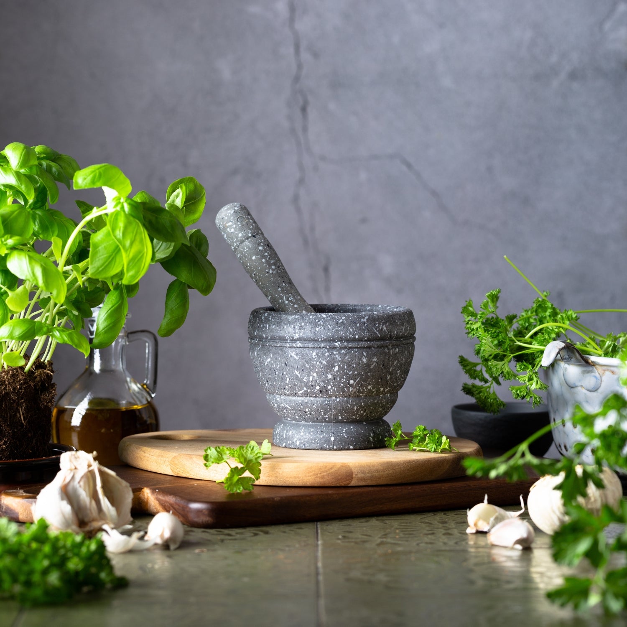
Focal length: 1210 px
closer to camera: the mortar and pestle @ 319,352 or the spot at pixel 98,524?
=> The spot at pixel 98,524.
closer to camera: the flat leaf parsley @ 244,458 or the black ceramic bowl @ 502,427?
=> The flat leaf parsley.
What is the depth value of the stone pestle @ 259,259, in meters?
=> It's 0.873 m away.
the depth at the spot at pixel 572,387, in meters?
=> 0.829 m or so.
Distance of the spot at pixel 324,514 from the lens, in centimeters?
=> I'd estimate 77.6 cm.
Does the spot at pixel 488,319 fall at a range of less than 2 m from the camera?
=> yes
